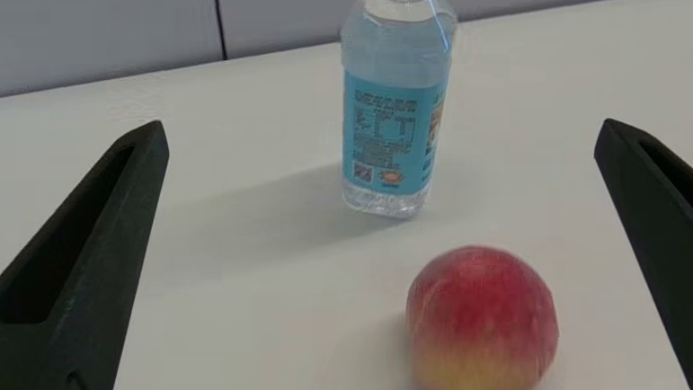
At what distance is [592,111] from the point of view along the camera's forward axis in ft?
1.517

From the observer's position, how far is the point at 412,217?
1.259 feet

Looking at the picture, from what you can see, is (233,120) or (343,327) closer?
(343,327)

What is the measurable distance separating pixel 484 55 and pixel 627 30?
0.153m

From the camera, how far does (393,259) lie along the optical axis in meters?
0.361

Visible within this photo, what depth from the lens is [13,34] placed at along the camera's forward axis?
0.433m

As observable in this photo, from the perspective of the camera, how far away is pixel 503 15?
56.4 centimetres

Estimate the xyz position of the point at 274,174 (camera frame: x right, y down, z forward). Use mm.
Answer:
(-51, -15, 410)

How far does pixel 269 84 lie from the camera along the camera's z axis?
483 millimetres

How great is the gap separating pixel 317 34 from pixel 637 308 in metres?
0.338

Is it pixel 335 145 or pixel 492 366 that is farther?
pixel 335 145

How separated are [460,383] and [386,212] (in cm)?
14.0

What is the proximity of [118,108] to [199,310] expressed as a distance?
209mm

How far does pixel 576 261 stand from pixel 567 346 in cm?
6.2

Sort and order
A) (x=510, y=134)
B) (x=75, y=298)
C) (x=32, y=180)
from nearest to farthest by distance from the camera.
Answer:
(x=75, y=298) → (x=32, y=180) → (x=510, y=134)

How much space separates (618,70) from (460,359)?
0.358 metres

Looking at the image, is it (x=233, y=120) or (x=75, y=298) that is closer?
(x=75, y=298)

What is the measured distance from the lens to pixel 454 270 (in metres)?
0.269

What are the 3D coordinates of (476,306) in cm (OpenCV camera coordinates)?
(5.7, 4.9, 25.7)

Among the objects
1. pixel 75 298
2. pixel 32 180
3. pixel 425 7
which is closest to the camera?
pixel 75 298

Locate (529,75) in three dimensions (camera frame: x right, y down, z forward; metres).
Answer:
(0.158, -0.103, 0.495)

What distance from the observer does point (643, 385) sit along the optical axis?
1.004 ft

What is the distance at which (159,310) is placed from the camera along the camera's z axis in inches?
13.16
